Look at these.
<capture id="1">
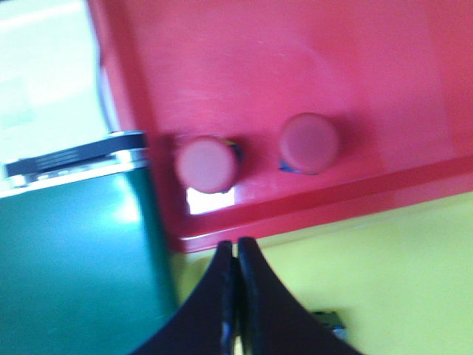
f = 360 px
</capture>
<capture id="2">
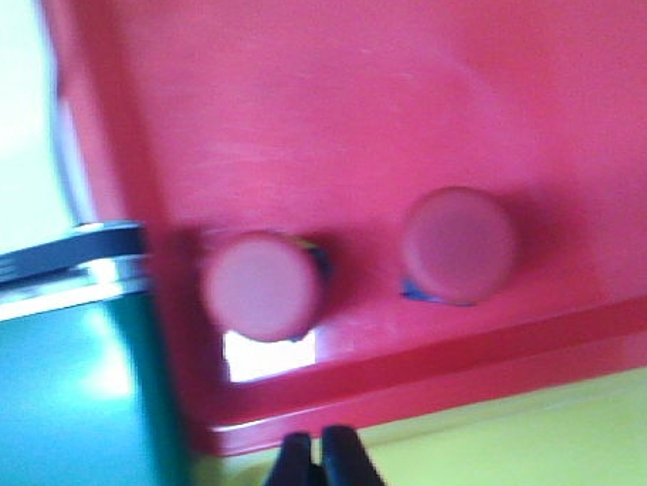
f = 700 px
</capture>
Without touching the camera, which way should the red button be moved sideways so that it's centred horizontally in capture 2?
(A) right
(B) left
B
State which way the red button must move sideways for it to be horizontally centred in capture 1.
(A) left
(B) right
A
